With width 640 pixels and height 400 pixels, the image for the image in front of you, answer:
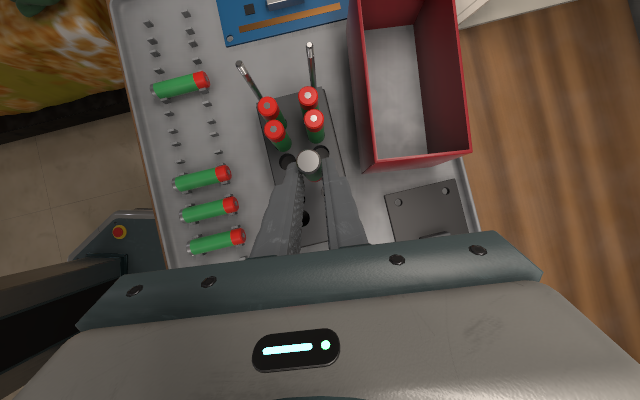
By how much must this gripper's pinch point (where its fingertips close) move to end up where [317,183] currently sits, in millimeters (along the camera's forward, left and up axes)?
(56, -4, -5)

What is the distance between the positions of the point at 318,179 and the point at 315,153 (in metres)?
0.051

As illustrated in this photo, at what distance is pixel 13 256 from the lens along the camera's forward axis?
108.1cm

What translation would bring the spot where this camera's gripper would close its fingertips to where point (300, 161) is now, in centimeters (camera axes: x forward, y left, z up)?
(-3.4, 0.8, 0.4)

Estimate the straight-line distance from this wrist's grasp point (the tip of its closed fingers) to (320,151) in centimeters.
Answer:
7.8

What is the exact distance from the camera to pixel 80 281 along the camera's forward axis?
2.155 feet

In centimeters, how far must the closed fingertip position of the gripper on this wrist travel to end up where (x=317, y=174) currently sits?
1.6

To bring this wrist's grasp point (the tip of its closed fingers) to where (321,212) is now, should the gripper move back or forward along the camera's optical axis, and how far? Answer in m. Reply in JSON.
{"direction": "forward", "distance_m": 0.055}

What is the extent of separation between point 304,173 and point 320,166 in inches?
0.53

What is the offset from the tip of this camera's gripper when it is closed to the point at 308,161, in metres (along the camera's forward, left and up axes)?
(-0.035, 0.002, 0.004)

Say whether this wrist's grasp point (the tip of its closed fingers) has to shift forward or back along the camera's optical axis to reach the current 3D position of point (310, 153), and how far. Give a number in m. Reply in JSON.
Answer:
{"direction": "back", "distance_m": 0.035}

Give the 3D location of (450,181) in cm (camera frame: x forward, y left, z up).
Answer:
(27.5, -15.1, 2.1)

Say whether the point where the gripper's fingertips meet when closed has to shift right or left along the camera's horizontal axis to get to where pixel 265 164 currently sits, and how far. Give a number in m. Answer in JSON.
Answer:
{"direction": "left", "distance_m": 0.060}

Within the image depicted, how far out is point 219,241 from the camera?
0.268 m

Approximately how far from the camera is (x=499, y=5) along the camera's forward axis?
0.283 m

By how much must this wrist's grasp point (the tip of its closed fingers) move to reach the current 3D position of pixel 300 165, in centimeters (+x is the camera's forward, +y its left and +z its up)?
(-3.5, 0.8, 0.2)

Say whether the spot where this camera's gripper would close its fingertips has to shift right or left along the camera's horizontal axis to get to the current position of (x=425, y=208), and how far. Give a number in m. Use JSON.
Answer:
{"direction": "right", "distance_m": 0.129}

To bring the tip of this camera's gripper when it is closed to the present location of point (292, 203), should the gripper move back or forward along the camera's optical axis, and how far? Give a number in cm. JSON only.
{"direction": "back", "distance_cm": 7.0}

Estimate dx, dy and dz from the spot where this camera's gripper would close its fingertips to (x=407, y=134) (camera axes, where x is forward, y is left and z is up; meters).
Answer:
(0.076, -0.111, 0.055)
